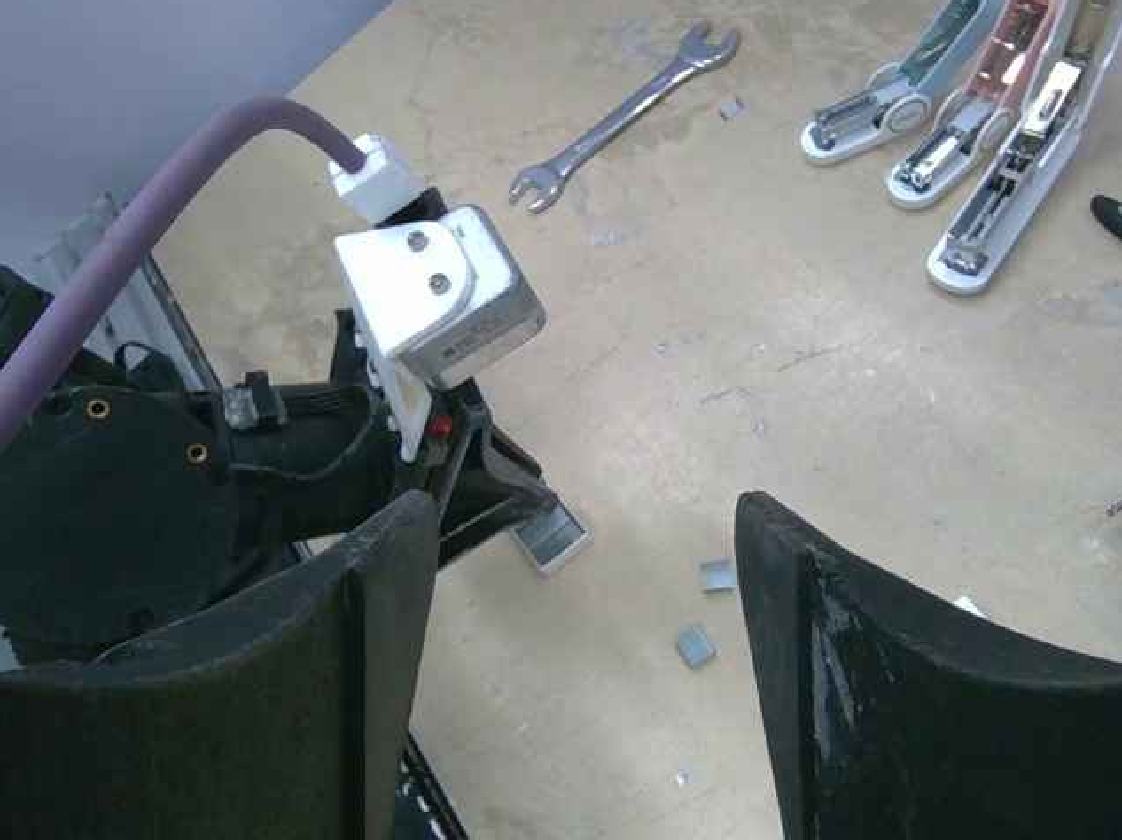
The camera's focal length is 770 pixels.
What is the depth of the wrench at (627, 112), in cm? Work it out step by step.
Actual size ≈ 14.0 cm
Opposite edges: (536, 188), (709, 45)
Size in the image = √((709 − 536)² + (188 − 45)²) = 224 px
Depth = focal length × actual size / size in the image = 770 × 14.0 / 224 = 48.1 cm
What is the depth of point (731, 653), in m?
0.347
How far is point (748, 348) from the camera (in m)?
0.399
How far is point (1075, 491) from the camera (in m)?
0.324
